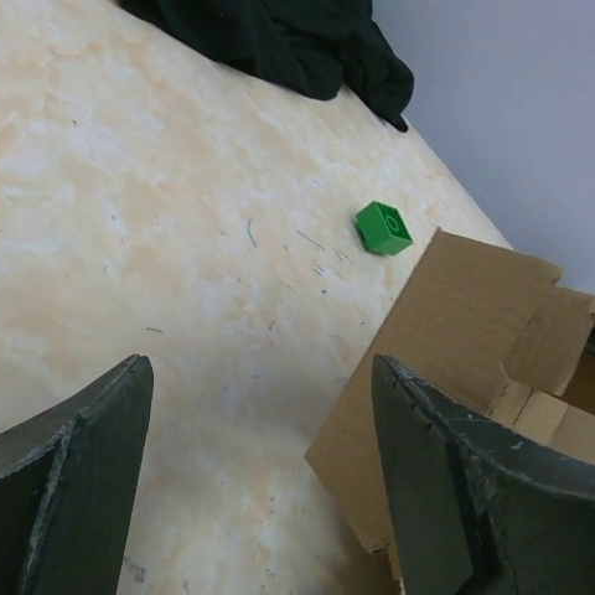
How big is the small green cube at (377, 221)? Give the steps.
Real size ≈ 4.1 cm
Endpoints: (369, 204), (394, 254)
Size in pixels = √((394 - 369)² + (254 - 204)²) = 56 px
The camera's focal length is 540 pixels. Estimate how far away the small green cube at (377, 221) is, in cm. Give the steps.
Depth = focal length × real size / size in pixels = 540 × 4.1 / 56 = 39.5 cm
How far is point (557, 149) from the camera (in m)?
0.66
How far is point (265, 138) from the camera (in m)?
0.38
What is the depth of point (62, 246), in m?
0.21
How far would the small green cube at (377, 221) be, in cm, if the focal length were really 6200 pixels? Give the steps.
Depth = focal length × real size / size in pixels = 6200 × 4.1 / 56 = 453.9 cm
